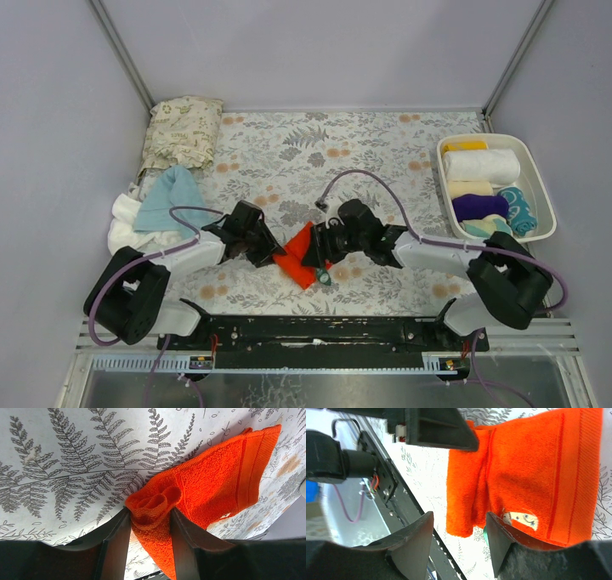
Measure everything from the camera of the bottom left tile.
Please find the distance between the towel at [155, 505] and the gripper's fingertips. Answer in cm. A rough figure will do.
Around 2 cm, I'd say.
